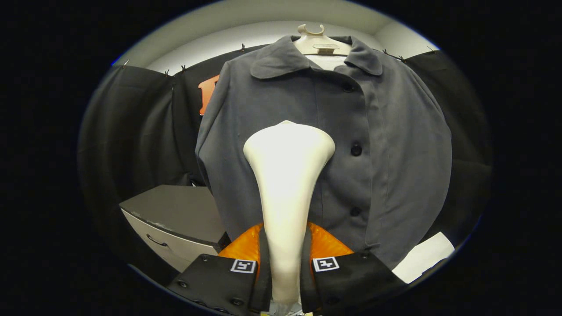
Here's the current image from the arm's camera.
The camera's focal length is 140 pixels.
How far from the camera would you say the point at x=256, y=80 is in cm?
17.8

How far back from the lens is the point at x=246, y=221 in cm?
18.4

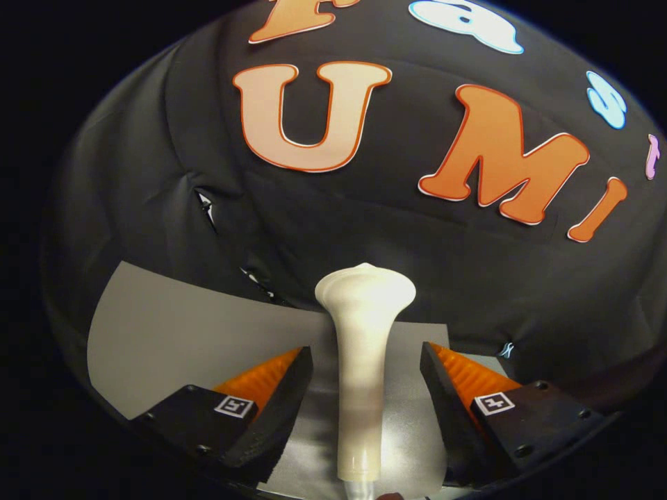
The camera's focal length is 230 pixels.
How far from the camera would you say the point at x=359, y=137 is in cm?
41.8

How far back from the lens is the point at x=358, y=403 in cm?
14.4

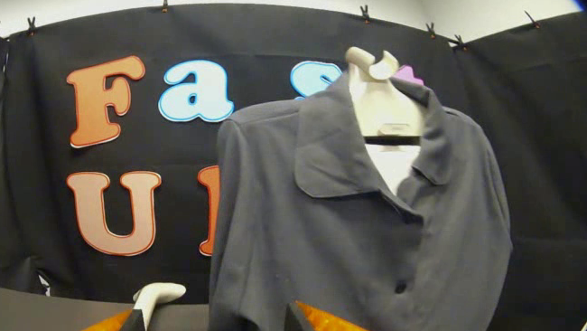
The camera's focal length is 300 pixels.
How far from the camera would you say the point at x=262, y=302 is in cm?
26.3

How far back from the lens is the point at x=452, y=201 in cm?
36.8

